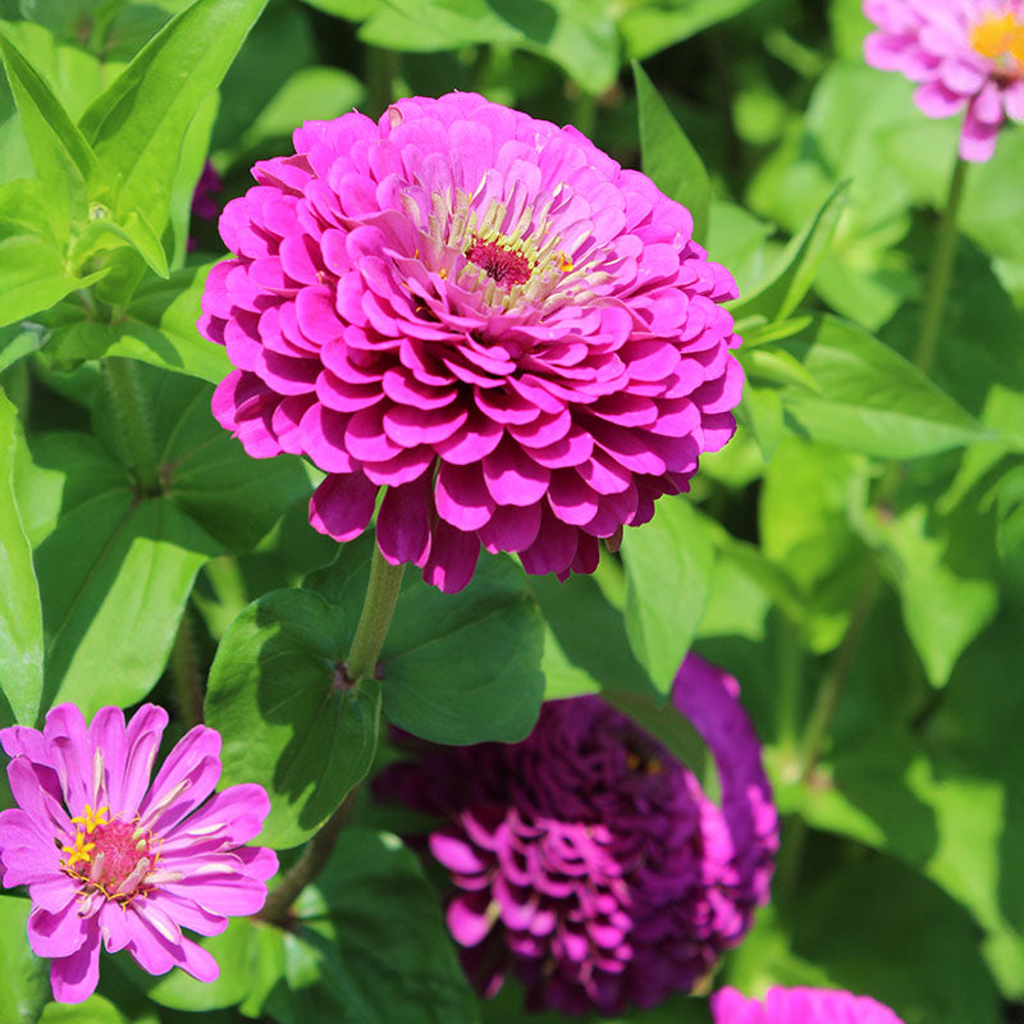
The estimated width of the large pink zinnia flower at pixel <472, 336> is 88 mm.
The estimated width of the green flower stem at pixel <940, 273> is 5 mm.
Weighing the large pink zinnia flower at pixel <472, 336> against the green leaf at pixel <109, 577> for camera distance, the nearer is the large pink zinnia flower.
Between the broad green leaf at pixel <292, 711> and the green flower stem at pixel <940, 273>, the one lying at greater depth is the green flower stem.
